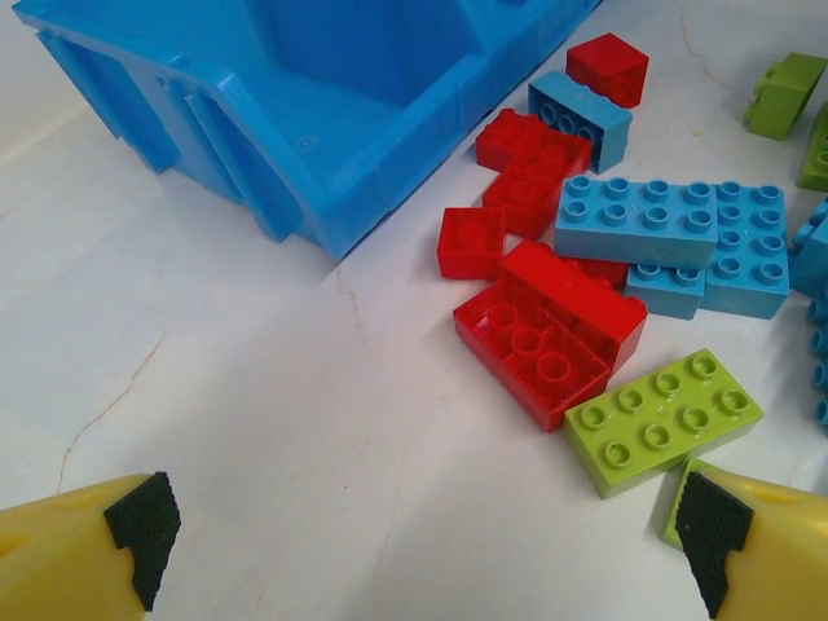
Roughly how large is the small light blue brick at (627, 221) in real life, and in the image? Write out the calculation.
Real size ≈ 6.3 cm
Edge pixels: (557, 217), (716, 227)
Size in the image = √((716 - 557)² + (227 - 217)²) = 159 px
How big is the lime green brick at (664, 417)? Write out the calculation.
Real size ≈ 6.5 cm
Edge pixels: (580, 457), (737, 384)
Size in the image = √((737 - 580)² + (457 - 384)²) = 173 px
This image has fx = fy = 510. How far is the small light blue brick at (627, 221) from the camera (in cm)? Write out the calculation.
Depth = focal length · real size / size in the image = 510 · 6.3 / 159 = 20.2 cm
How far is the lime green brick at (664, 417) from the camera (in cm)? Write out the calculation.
Depth = focal length · real size / size in the image = 510 · 6.5 / 173 = 19.2 cm
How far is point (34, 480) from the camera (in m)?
0.240
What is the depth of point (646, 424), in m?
0.187
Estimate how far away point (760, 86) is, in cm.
27.4
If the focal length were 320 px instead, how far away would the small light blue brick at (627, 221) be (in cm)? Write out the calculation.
Depth = focal length · real size / size in the image = 320 · 6.3 / 159 = 12.7 cm
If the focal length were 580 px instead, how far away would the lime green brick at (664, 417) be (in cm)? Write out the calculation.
Depth = focal length · real size / size in the image = 580 · 6.5 / 173 = 21.8 cm
